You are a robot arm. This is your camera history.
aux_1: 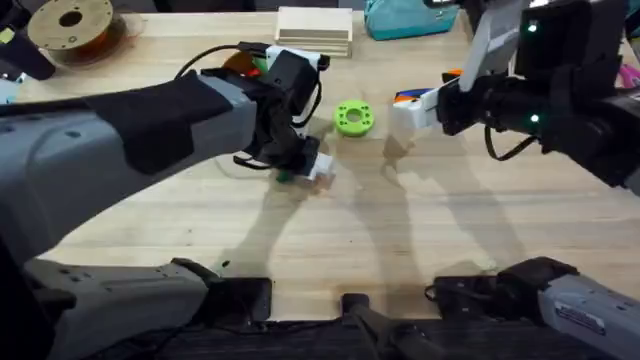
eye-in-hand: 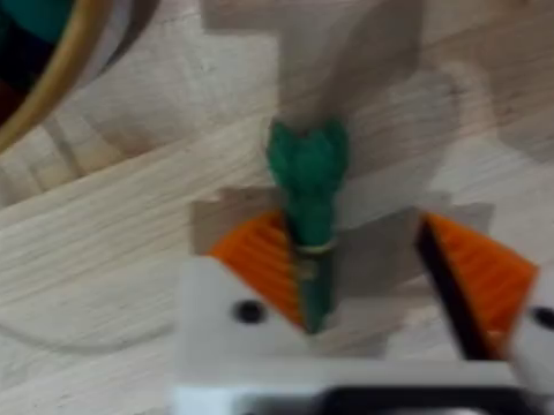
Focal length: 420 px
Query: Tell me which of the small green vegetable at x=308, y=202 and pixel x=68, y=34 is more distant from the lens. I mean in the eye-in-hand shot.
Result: Between the small green vegetable at x=308, y=202 and pixel x=68, y=34, the greater distance from the camera belongs to the small green vegetable at x=308, y=202.
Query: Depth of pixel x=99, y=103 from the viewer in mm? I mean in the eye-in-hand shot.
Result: The image puts pixel x=99, y=103 at a depth of 168 millimetres.
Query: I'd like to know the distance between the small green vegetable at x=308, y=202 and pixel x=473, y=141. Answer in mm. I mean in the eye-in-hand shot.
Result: Pixel x=473, y=141 lies at a distance from the small green vegetable at x=308, y=202 of about 85 millimetres.
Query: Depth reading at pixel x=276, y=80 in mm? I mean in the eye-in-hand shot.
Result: The distance between the camera and pixel x=276, y=80 comes out to 174 millimetres.
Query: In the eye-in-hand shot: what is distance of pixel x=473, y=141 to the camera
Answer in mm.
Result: The depth at pixel x=473, y=141 is 197 millimetres.
